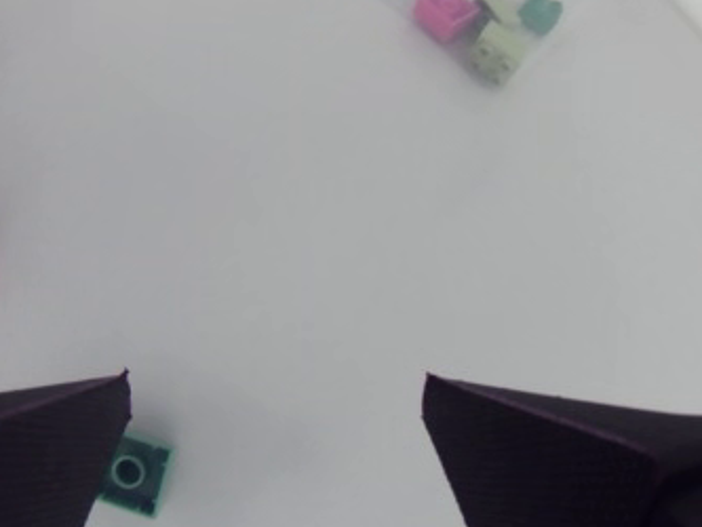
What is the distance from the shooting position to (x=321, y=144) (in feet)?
0.826

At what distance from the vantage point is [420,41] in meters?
0.297

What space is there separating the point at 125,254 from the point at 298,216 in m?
0.087

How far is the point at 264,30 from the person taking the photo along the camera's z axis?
0.270 metres

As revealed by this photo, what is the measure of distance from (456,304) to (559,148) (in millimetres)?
142

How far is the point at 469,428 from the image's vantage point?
8.7cm

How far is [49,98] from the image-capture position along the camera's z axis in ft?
0.732

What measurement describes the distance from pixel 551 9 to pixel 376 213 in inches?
10.50

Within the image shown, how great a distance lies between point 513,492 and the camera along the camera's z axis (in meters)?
0.070

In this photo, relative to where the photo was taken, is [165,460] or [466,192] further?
[466,192]

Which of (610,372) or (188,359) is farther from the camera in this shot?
(610,372)

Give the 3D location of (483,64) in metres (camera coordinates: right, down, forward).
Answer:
(0.088, -0.126, 0.282)

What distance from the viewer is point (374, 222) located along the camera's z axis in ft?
0.803

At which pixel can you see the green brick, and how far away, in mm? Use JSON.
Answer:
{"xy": [133, 477], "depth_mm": 164}

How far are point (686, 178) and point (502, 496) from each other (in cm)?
38.7

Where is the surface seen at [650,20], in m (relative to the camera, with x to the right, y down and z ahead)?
(0.349, -0.268, 0.413)

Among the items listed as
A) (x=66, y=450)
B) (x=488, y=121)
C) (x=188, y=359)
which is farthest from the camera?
(x=488, y=121)

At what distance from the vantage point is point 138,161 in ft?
0.736
